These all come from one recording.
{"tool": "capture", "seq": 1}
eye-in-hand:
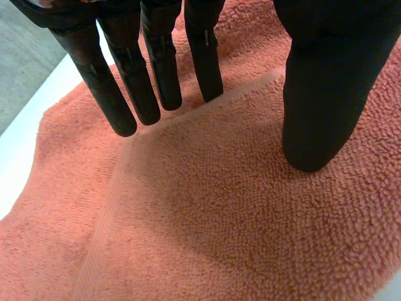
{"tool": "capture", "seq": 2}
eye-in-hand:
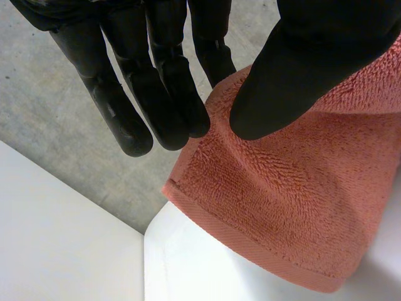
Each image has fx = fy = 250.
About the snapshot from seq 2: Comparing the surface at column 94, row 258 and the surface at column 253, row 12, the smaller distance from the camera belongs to the surface at column 94, row 258.
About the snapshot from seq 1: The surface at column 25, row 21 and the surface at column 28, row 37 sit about 1.2 inches from each other.
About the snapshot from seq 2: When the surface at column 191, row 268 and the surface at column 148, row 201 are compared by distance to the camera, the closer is the surface at column 191, row 268.
